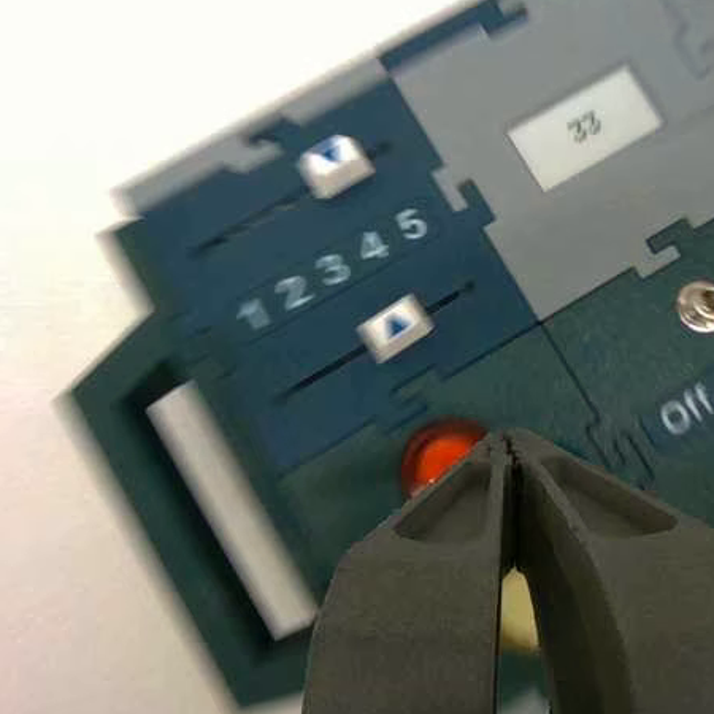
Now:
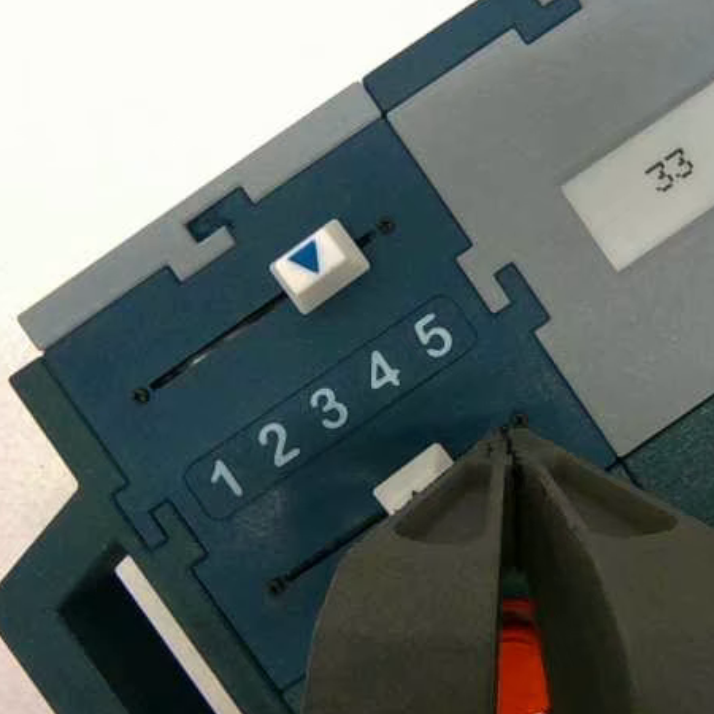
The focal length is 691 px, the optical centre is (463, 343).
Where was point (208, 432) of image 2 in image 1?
[246, 279]
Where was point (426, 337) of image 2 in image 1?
[407, 224]
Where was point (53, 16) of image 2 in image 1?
[142, 17]
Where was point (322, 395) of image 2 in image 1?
[328, 260]
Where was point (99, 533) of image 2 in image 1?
[159, 347]
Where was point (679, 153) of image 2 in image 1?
[592, 115]
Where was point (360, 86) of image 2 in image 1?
[372, 53]
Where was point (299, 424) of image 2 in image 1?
[310, 279]
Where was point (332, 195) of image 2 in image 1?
[349, 125]
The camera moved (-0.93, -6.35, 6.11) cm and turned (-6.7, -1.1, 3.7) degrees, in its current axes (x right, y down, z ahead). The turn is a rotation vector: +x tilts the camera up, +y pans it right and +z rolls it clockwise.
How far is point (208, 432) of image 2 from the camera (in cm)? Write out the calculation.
Match in image 1: (246, 279)
Lens distortion: small
With the camera's turn undone = (246, 279) rotated by (6.7, 1.1, -3.7) degrees = (251, 211)
Shift in y = 211 - 432 = -221 px
Pixels from centre = 211 - 343 = -132 px
Depth = (focal length × move down - pixels from centre × move ahead) / shift = (691 × (-6.35) - (-132) × 6.11) / (-221) = (-4387.85 - (-806.52)) / (-221) = -3581.33 / (-221) = 16.2 cm
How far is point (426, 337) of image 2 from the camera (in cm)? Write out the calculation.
Match in image 1: (407, 224)
Lens distortion: small
With the camera's turn undone = (407, 224) rotated by (6.7, 1.1, -3.7) degrees = (409, 143)
Shift in y = 143 - 337 = -194 px
Pixels from centre = 143 - 343 = -200 px
Depth = (focal length × move down - pixels from centre × move ahead) / shift = (691 × (-6.35) - (-200) × 6.11) / (-194) = (-4387.85 - (-1222)) / (-194) = -3165.85 / (-194) = 16.3 cm
